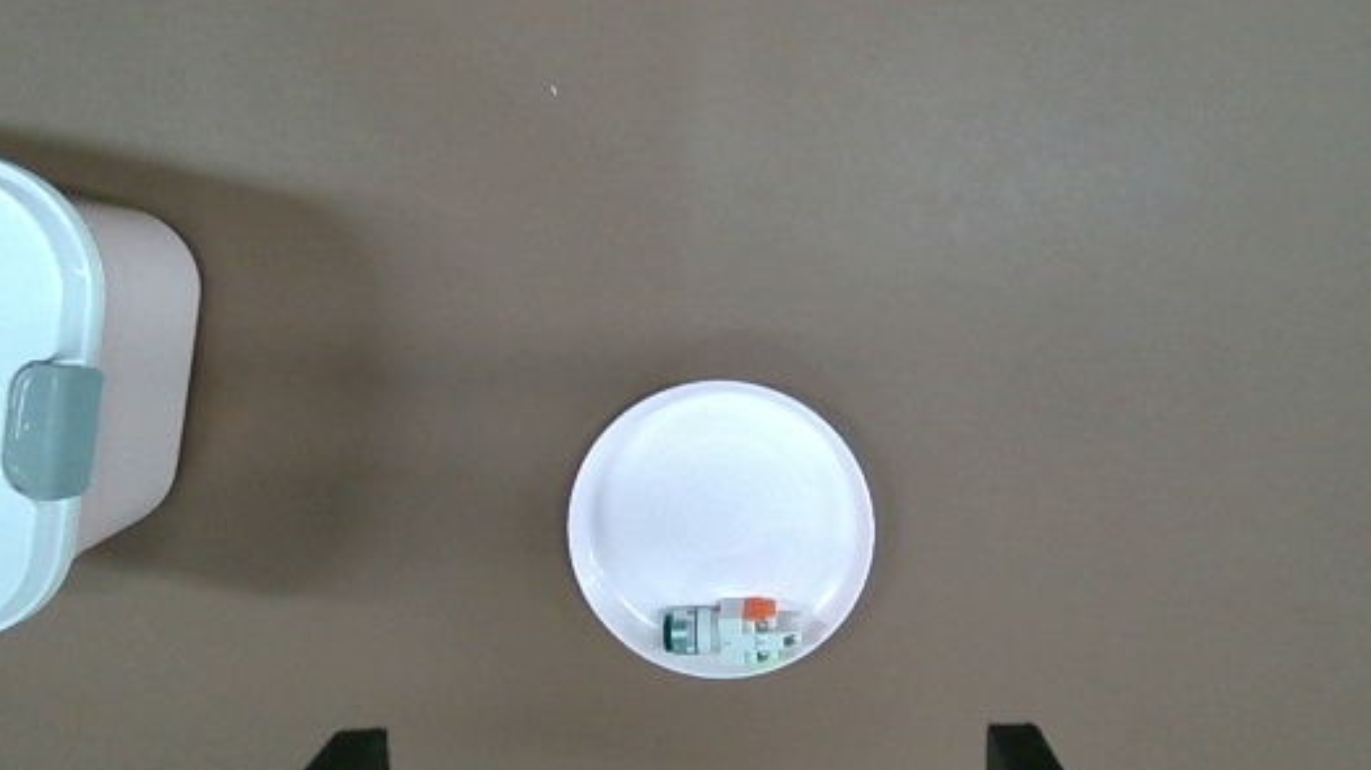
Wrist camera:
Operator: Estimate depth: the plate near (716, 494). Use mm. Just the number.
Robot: 616
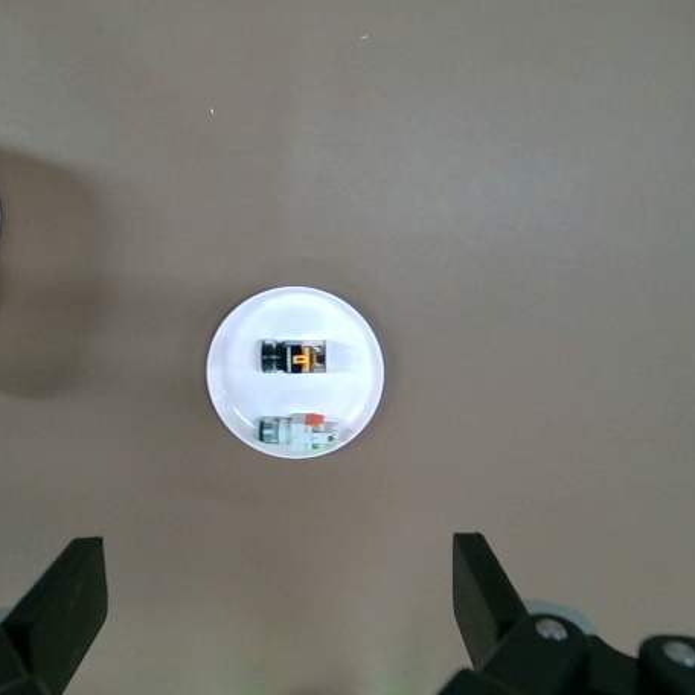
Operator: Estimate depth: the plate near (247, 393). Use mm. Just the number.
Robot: 633
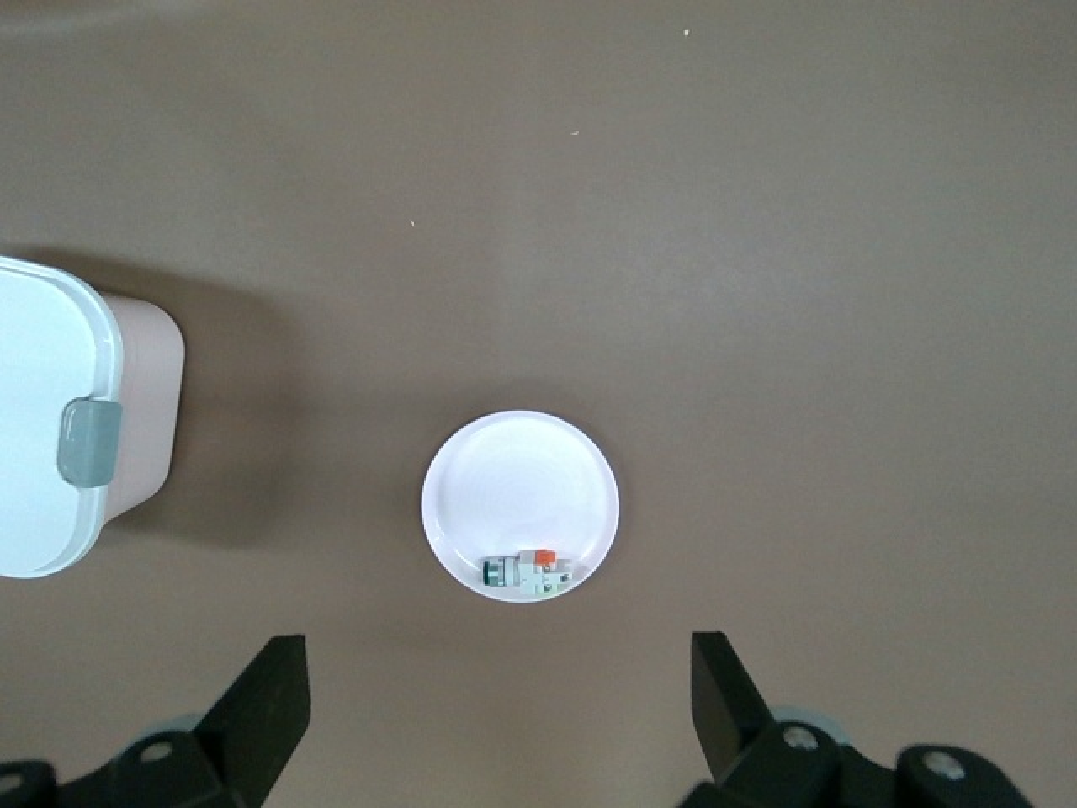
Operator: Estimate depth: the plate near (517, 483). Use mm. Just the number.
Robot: 616
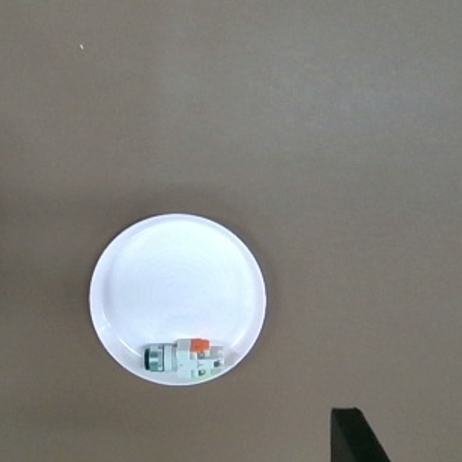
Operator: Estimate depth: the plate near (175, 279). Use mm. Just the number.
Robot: 616
